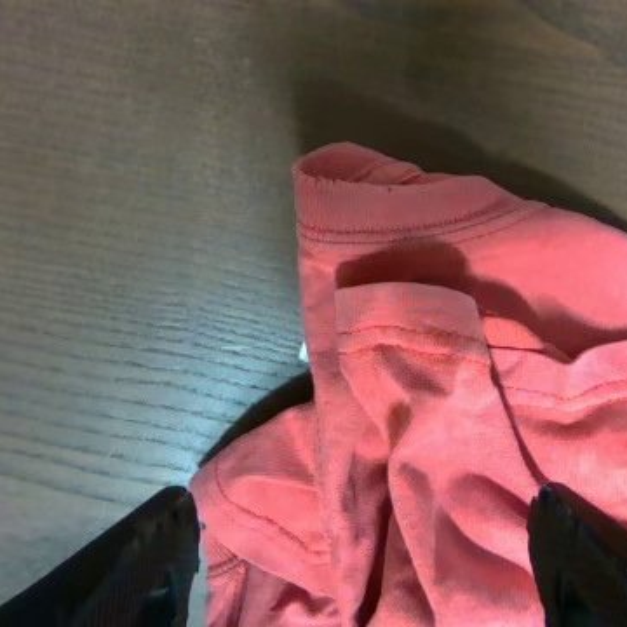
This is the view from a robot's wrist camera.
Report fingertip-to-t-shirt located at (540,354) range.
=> 119 millimetres
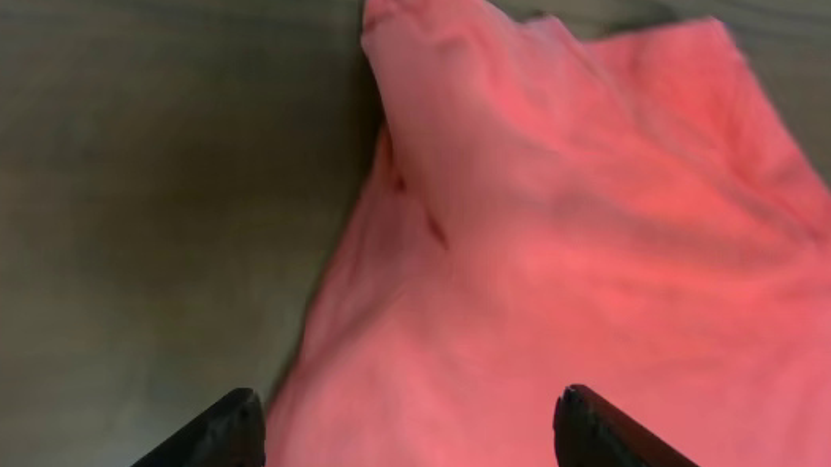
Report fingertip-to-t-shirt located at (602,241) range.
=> 144 millimetres
